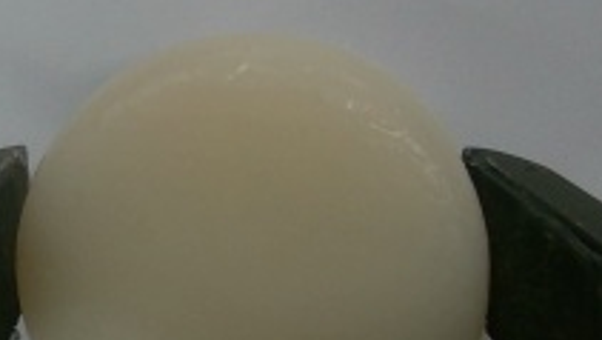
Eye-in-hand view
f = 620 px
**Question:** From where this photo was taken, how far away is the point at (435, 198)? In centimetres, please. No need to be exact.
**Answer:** Maybe 8 cm.

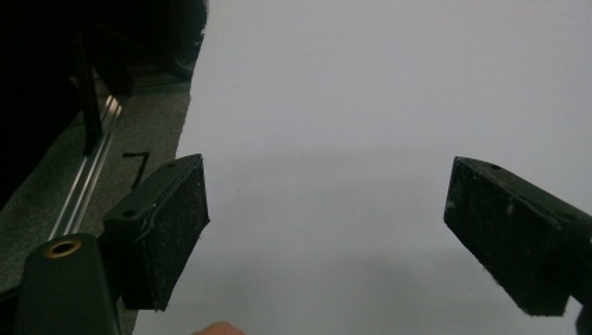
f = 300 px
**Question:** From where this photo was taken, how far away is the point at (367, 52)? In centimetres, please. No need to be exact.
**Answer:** Maybe 23 cm.

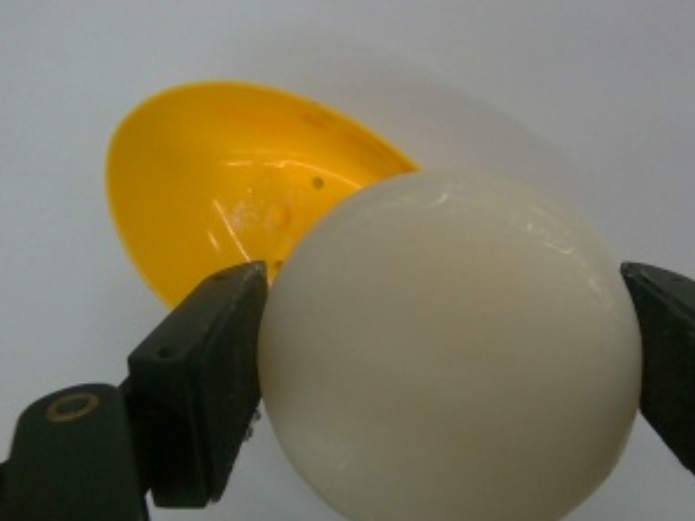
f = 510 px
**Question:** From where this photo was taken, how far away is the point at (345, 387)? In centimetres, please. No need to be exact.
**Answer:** Maybe 9 cm.

